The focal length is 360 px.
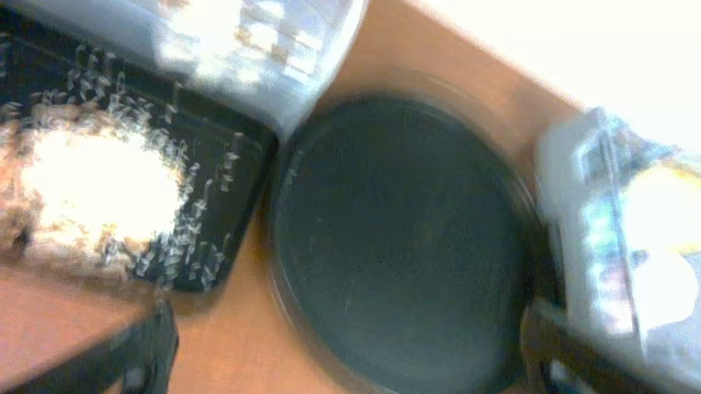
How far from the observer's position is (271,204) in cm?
32.9

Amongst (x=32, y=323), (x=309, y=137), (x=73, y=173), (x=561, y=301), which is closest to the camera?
(x=32, y=323)

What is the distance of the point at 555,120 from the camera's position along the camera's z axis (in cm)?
56.8

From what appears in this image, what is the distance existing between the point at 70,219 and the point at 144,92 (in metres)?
0.124

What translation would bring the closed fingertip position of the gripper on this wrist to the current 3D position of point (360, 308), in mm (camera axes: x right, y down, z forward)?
(9, 70, 241)

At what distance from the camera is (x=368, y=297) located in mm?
344

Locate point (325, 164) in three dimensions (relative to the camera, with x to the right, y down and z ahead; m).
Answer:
(-0.027, -0.035, 0.371)

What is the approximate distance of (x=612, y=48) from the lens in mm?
592

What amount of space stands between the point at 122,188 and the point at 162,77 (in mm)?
113

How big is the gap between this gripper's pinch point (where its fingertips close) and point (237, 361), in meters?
0.225

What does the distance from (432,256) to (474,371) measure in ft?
0.398

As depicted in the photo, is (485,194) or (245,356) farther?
(485,194)

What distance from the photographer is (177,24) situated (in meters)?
0.310

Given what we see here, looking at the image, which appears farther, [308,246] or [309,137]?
[309,137]

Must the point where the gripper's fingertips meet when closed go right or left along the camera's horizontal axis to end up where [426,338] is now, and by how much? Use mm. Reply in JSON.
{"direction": "right", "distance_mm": 74}

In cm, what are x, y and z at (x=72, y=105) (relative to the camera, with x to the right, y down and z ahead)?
(-22.5, -7.5, 28.4)

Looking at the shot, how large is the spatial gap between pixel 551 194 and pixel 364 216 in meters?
0.302

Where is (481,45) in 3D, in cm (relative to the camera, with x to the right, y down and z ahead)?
(20.0, -23.7, 54.7)

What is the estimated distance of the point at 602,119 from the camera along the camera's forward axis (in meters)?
0.480

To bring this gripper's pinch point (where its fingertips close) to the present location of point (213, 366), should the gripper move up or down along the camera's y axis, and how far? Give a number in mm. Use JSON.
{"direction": "down", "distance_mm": 95}

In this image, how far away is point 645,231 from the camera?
0.406 meters

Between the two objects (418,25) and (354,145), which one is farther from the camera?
(418,25)

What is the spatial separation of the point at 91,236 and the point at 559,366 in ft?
0.985

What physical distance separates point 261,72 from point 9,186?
0.200m

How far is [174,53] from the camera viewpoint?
0.322 meters

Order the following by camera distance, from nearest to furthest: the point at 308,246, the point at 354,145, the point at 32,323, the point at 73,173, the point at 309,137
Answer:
the point at 32,323, the point at 73,173, the point at 308,246, the point at 309,137, the point at 354,145

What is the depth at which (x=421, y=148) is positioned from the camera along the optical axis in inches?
16.93
